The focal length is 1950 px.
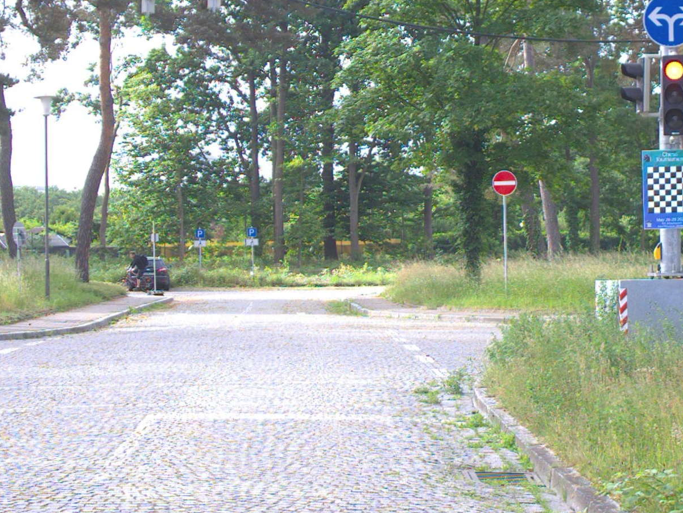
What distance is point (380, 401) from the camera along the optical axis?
19.8 metres

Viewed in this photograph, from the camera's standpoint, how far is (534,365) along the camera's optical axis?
19376 mm

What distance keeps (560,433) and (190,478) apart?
350 cm

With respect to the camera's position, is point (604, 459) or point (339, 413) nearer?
point (604, 459)

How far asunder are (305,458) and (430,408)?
5.17 m

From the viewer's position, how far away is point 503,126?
1887 inches

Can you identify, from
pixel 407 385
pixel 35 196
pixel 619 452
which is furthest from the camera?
pixel 35 196

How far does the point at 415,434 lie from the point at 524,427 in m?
0.91

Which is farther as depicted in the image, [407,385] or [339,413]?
[407,385]

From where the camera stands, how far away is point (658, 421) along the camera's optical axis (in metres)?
12.6

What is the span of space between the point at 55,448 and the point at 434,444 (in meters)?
2.99

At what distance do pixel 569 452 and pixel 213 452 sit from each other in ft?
8.68

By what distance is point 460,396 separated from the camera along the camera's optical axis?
20.6 m

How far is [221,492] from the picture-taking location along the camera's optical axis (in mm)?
12161

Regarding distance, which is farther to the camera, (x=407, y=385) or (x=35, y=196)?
(x=35, y=196)

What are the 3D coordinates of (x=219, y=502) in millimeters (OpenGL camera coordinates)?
(-728, -1455, -11592)

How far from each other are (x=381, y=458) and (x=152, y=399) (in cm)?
579

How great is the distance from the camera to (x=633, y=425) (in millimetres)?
12715

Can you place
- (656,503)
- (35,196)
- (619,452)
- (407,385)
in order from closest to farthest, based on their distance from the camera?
(656,503), (619,452), (407,385), (35,196)

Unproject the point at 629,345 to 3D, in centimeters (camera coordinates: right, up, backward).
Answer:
(261, -80, -1759)

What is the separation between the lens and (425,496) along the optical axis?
12.2m

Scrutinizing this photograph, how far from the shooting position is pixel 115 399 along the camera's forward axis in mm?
20029

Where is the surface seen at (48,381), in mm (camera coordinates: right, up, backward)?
(-3431, -1450, -22761)
